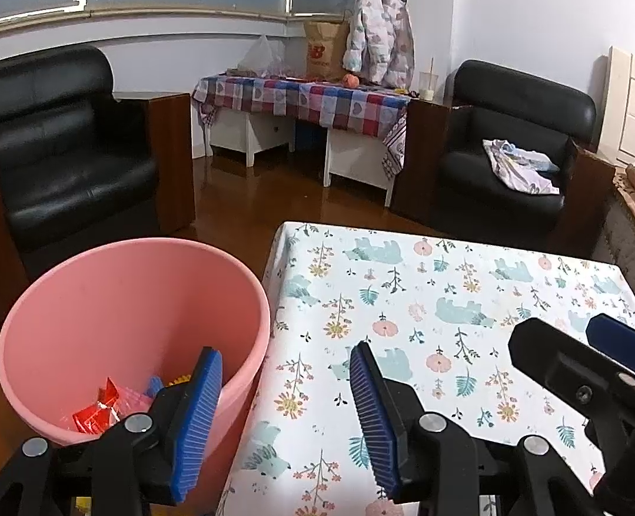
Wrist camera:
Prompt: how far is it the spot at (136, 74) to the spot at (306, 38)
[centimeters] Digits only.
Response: 97.2

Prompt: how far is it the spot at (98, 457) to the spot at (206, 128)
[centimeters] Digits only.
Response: 235.6

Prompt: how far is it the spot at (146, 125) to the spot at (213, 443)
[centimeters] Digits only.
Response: 112.5

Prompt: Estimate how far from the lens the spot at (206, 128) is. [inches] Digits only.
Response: 84.5

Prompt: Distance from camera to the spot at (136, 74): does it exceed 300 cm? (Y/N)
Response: N.

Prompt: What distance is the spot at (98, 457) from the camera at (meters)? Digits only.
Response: 0.058

